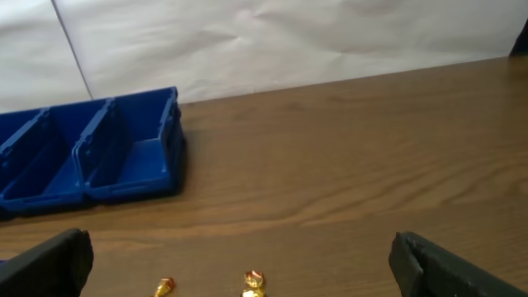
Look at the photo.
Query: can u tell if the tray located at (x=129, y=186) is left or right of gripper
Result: My answer: left.
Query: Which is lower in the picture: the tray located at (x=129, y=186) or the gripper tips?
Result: In the picture, the gripper tips appear lower than the tray located at (x=129, y=186).
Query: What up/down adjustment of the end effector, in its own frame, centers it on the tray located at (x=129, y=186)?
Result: It's 15.3 cm down in the gripper's frame.
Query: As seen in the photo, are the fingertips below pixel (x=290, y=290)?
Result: No.
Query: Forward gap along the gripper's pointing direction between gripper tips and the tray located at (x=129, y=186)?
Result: Roughly 21.7 cm ahead of the tips.
